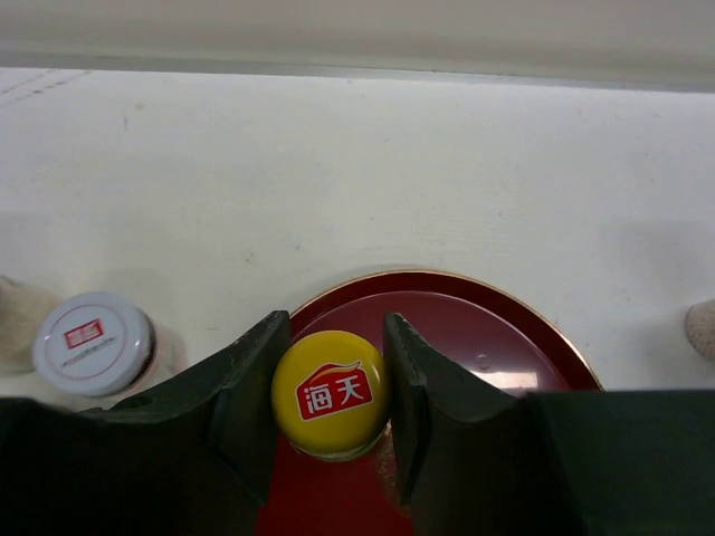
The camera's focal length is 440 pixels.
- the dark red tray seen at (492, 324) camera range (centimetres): 37.0
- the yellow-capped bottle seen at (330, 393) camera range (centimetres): 11.2
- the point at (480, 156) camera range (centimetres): 43.6
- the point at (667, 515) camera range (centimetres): 2.8
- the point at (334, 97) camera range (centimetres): 44.9
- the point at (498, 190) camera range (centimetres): 42.3
